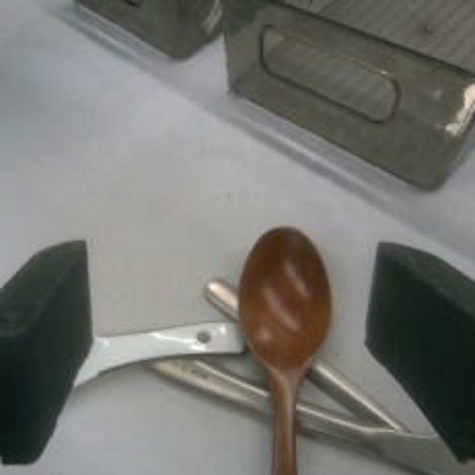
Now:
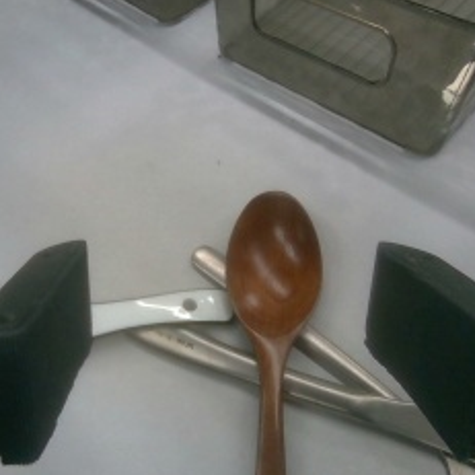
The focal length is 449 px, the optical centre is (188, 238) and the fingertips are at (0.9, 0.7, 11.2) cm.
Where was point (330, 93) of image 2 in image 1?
[335, 129]
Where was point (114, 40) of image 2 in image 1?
[125, 74]
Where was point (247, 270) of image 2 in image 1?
[259, 303]
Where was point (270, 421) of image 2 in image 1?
[283, 452]
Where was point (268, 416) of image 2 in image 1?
[281, 446]
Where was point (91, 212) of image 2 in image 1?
[103, 243]
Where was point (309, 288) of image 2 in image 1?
[319, 322]
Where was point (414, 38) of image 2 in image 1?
[415, 82]
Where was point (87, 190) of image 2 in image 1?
[100, 221]
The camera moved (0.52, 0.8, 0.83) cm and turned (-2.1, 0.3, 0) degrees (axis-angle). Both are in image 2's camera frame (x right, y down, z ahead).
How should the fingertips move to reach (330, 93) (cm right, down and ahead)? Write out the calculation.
In image 1: (335, 129)
Lens distortion: small
With the camera's turn undone = (335, 129) rotated by (2.1, -0.3, 0) degrees = (334, 112)
Disparity in y = 112 − 93 = 19 px
Pixels from centre = 112 − 238 = -126 px
Depth = (focal length × move down − pixels from centre × move ahead) / disparity = (449 × 0.8 − (-126) × 0.83) / 19 = (359.2 − (-104.58)) / 19 = 463.78 / 19 = 24.4 cm
Right of the camera = (x − centre x) × depth / focal length = (330 − 188) × 24.4 / 449 = 7.7 cm
Down from the camera = (y − centre y) × depth / focal length = (93 − 238) × 24.4 / 449 = -7.9 cm
From the fingertips = (right, down, depth) − fingertips = (7.7, -7.9, 24.4) − (0.9, 0.7, 11.2) = (6.8, -8.6, 13.2) cm
If I closed now, would that point be between the fingertips? no
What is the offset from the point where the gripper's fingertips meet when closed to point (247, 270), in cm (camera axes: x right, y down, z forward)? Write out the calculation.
In image 1: (259, 303)
Lens distortion: small
With the camera's turn undone = (259, 303) rotated by (2.1, -0.3, 0) degrees = (256, 286)
Disparity in y = 286 − 270 = 16 px
Pixels from centre = 286 − 238 = 48 px
Depth = (focal length × move down − pixels from centre × move ahead) / disparity = (449 × 0.8 − 48 × 0.83) / 16 = (359.2 − 39.84) / 16 = 319.36 / 16 = 20.0 cm
Right of the camera = (x − centre x) × depth / focal length = (247 − 188) × 20.0 / 449 = 2.6 cm
Down from the camera = (y − centre y) × depth / focal length = (270 − 238) × 20.0 / 449 = 1.4 cm
From the fingertips = (right, down, depth) − fingertips = (2.6, 1.4, 20.0) − (0.9, 0.7, 11.2) = (1.7, 0.7, 8.8) cm
If I closed now, would that point be between the fingertips? no
